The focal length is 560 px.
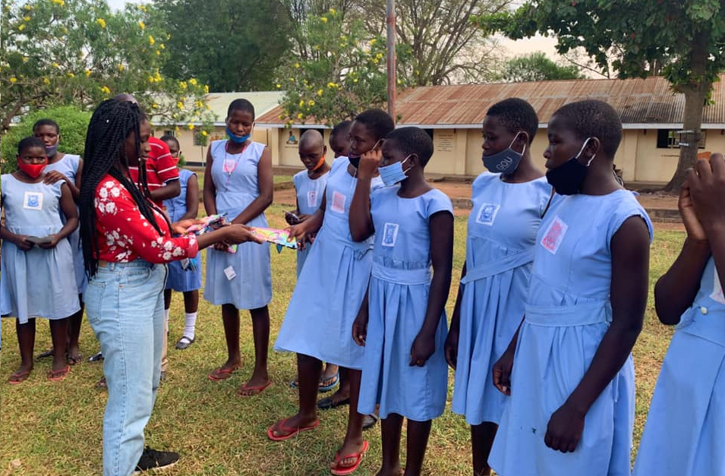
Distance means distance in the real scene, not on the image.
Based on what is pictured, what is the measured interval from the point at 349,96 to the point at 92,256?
16.2m

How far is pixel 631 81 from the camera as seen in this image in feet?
70.9

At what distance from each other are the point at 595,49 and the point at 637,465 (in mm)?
15203

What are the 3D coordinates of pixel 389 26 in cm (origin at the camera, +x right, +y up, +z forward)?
(59, 469, 1241)

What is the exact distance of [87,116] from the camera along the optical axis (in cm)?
788

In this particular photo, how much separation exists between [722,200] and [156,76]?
42.0ft

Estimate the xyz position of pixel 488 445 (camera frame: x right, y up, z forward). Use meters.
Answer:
(0.61, -1.00, 2.69)

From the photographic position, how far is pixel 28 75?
1108 cm

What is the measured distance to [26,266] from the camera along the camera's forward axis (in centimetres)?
425

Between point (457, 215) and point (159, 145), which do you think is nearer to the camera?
point (159, 145)

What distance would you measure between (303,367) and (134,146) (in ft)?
5.28

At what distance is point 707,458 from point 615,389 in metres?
0.39

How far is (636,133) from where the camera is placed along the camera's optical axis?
757 inches

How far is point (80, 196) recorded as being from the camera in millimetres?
2467

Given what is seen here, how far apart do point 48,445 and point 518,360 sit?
2874 mm

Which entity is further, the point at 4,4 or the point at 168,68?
the point at 168,68

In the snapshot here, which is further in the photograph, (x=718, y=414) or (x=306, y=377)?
(x=306, y=377)

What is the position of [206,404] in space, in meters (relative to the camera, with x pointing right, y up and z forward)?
(-1.08, -1.15, 3.87)

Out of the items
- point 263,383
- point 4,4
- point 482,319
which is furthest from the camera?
point 4,4

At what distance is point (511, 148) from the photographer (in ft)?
8.08

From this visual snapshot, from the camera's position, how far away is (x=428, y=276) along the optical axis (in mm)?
2703

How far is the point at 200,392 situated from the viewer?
13.3 ft

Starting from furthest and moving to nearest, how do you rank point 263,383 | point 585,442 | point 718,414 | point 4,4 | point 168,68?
point 168,68 > point 4,4 > point 263,383 > point 585,442 > point 718,414
